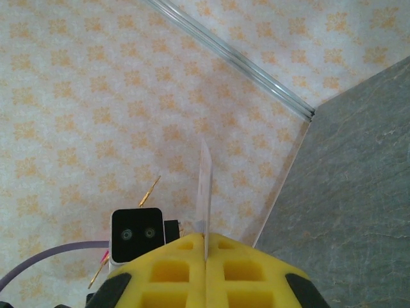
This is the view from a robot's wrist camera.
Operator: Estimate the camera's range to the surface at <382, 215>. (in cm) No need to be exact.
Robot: Somewhere near 37 cm.
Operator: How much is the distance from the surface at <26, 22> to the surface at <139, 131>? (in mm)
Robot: They're about 423 mm apart.
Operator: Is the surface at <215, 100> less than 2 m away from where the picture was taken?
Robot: Yes
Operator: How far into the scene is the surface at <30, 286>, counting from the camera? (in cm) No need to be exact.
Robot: Close to 56 cm.
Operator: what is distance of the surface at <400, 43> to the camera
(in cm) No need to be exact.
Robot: It's about 54 cm away.
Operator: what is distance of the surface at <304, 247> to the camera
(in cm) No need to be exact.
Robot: About 47 cm from the camera.
